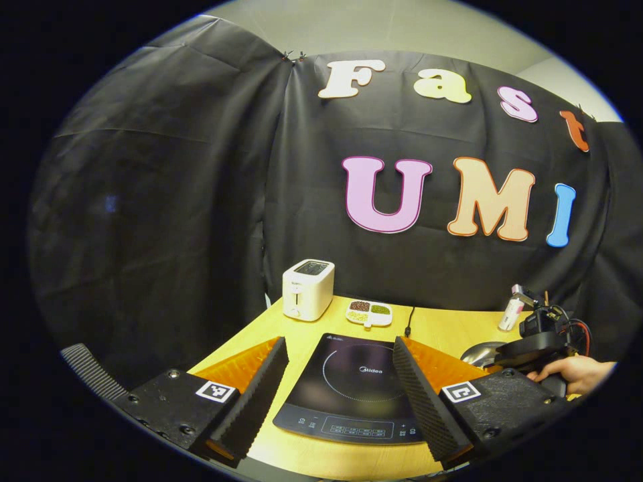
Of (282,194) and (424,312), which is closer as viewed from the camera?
(424,312)

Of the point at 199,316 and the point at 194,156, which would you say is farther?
the point at 199,316

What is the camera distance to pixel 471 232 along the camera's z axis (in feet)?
1.996

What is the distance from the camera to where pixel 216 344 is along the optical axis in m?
0.707

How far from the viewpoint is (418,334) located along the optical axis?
1.807 feet

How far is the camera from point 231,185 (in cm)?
73.0

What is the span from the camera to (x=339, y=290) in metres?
0.840

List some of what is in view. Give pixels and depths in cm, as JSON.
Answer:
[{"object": "black induction cooktop", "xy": [354, 388], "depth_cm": 30.4}]

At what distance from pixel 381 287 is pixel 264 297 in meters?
0.540

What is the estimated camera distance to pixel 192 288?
0.612 meters

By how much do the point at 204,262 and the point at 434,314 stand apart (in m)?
0.845

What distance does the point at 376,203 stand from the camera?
73.6cm

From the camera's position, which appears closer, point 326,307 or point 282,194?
point 326,307

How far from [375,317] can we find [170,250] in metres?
0.686

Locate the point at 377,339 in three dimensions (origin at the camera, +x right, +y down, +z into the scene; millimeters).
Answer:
(155, 319, 539)

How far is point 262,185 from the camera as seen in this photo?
0.886 m

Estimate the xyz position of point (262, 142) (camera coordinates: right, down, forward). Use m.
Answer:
(-0.263, -0.481, 0.812)

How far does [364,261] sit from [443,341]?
43.2 cm
